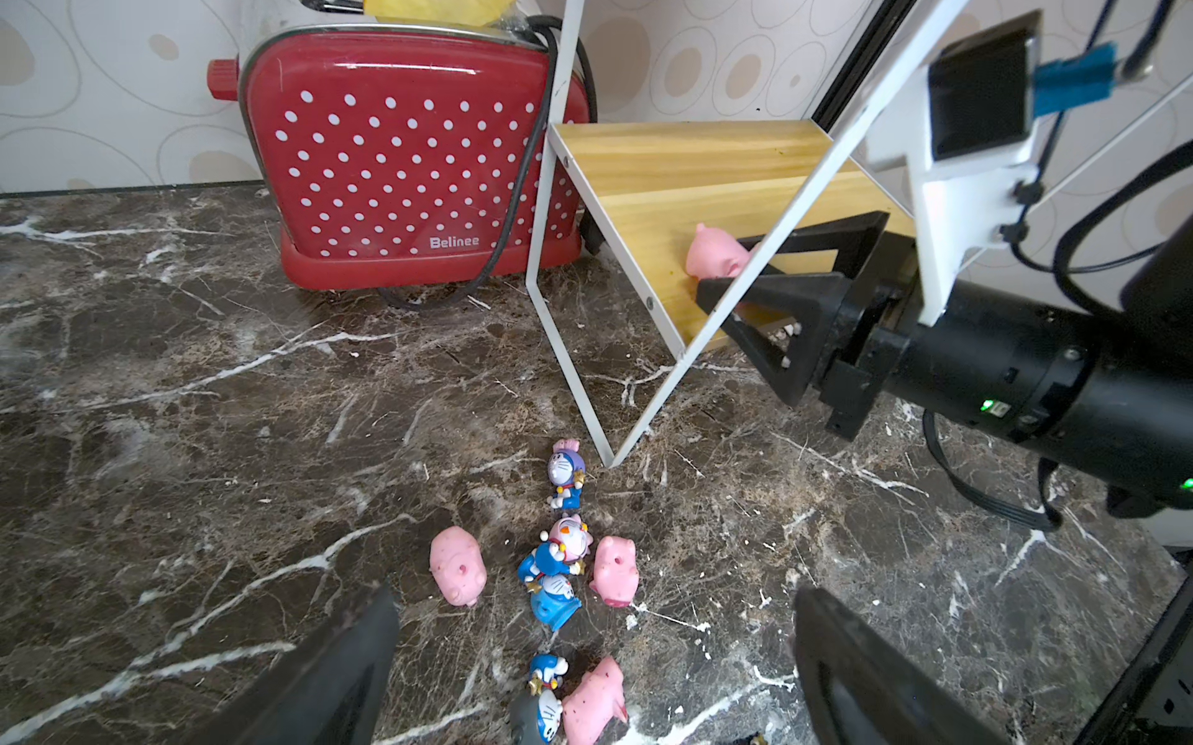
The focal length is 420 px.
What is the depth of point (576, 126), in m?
0.315
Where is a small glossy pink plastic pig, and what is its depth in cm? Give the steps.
Position in the image: (615, 570)
Opposite edges: (594, 567), (639, 576)
Apparent size = √((639 - 594)² + (576 - 567)²) = 46 px
Real size ≈ 3.2 cm
Distance from the camera = focal length · real size / apparent size = 420 · 3.2 / 46 = 29.2 cm
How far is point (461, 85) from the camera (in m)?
0.282
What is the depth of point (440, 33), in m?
0.272
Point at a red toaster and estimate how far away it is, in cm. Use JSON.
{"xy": [391, 115], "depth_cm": 28.0}
